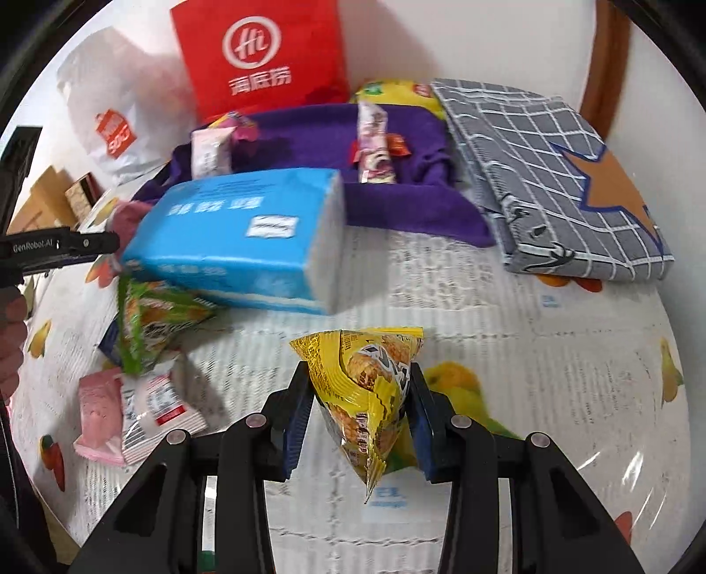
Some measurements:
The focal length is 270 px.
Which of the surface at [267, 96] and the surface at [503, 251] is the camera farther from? That would be the surface at [267, 96].
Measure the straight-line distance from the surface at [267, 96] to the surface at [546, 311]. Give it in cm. Straight line: 41.3 centimetres.
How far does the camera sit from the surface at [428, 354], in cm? It's roughly 15.4 centimetres from the lens.
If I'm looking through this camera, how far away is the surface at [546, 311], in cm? It's 16.2 centimetres away.
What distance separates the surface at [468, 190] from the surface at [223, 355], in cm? Somewhere around 25.3 centimetres.
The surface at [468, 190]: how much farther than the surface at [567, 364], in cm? Depth difference is 9.5 centimetres.
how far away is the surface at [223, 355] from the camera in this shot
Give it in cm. The surface at [223, 355] sits about 15.9 centimetres away.
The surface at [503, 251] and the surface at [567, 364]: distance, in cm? roughly 9.6 centimetres
